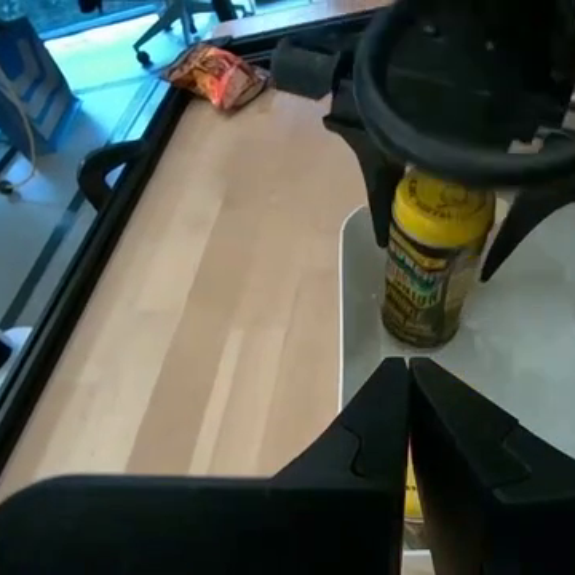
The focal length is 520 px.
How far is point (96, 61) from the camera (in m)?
2.973
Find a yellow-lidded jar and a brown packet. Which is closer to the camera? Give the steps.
Yellow-lidded jar: pixel (441, 224), depth ≈ 23.9 cm
Brown packet: pixel (210, 72), depth ≈ 59.7 cm
Compare the depths: 23.9 < 59.7
Answer: yellow-lidded jar
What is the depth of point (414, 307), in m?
0.292
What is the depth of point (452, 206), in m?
0.235
